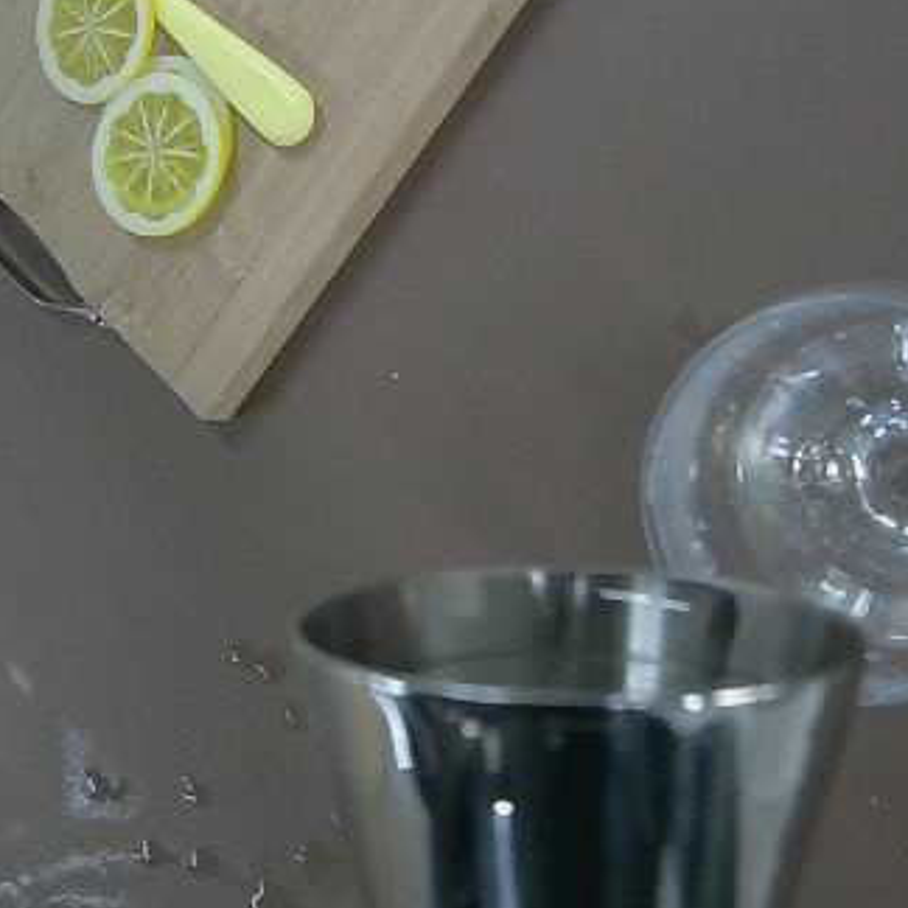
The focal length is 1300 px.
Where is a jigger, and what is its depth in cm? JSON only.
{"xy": [584, 760], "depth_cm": 17.5}
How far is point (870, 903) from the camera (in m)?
0.382
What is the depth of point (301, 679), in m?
0.468
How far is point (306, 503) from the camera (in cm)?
46.9
